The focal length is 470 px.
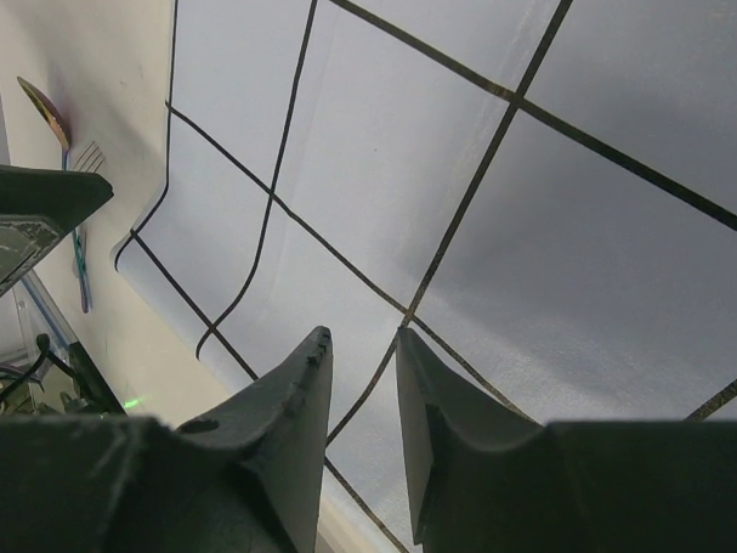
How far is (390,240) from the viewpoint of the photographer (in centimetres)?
17.0

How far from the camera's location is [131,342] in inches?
15.36

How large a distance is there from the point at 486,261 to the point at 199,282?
0.562 feet

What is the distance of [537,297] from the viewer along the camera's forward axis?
0.14 metres

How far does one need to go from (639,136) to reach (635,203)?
0.051 feet

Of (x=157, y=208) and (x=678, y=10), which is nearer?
(x=678, y=10)

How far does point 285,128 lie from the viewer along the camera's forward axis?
0.622ft

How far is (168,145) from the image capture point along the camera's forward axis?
0.26 meters

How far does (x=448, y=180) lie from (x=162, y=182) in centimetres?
19.5

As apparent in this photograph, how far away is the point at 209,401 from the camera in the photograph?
1.052 feet

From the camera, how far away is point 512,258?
0.14 metres

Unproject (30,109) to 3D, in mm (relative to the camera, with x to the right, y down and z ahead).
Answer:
(-280, -138, 389)

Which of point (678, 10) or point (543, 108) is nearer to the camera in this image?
point (678, 10)

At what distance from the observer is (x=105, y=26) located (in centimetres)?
26.5

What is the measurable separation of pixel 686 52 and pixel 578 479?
4.15 inches

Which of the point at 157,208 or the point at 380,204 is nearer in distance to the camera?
the point at 380,204

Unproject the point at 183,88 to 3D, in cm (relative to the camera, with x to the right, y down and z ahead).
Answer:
(-9.0, -9.2, 23.1)

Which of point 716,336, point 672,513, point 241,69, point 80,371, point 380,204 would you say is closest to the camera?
point 672,513

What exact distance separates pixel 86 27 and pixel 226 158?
0.15 m

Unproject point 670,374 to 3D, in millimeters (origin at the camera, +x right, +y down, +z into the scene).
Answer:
(78, 25, 120)

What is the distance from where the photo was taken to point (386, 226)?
0.557ft

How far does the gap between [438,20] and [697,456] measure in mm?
132

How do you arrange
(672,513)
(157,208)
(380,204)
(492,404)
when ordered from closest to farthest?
1. (672,513)
2. (492,404)
3. (380,204)
4. (157,208)
